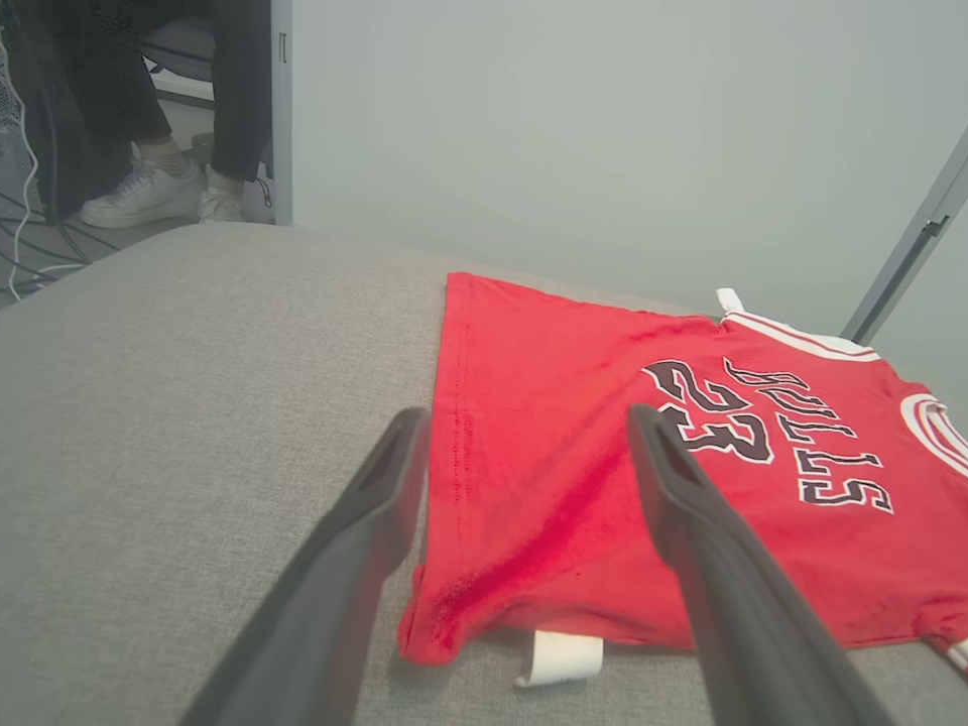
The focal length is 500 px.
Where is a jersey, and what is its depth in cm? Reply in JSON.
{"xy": [924, 546], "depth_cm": 27.0}
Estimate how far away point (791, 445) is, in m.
0.32
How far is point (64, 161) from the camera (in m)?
1.01
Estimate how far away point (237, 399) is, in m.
0.25
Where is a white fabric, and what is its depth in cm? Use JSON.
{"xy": [565, 653], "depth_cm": 17.6}
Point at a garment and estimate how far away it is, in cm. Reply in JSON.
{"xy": [104, 28], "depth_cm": 91.0}
